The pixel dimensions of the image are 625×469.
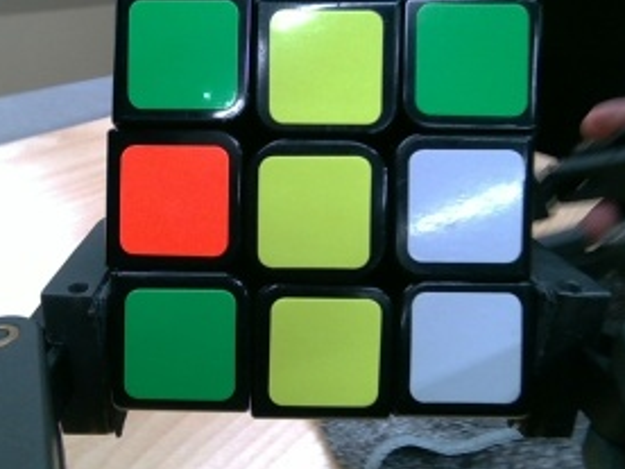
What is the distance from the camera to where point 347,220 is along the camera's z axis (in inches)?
3.02

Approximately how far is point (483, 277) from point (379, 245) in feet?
0.05

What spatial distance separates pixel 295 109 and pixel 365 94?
0.035 feet

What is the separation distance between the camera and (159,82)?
72 mm

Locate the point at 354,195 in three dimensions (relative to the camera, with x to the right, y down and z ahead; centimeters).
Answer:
(0.6, -0.6, 7.6)

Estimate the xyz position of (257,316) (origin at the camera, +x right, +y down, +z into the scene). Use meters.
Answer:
(-0.009, 0.013, 0.076)

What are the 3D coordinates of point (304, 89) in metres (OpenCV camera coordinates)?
(-0.001, -0.022, 0.075)

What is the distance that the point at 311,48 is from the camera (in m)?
0.07

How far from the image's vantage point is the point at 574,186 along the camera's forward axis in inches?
9.73

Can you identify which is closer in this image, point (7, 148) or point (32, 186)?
point (32, 186)

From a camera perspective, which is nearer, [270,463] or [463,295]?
[463,295]

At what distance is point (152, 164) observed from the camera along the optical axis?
0.07 metres

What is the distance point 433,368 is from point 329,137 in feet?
0.13

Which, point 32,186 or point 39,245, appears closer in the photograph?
point 39,245

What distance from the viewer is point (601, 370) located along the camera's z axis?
76 mm

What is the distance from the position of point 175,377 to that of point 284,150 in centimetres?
3.9

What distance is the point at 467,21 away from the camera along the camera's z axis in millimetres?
76

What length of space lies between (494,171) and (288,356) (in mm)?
42

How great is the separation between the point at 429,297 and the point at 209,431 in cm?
17.0

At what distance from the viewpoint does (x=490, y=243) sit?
0.257 feet

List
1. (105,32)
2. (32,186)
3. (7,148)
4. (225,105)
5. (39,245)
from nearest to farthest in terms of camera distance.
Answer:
(225,105), (39,245), (32,186), (7,148), (105,32)

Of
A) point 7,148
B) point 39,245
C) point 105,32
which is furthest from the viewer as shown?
point 105,32

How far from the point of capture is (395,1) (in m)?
0.07
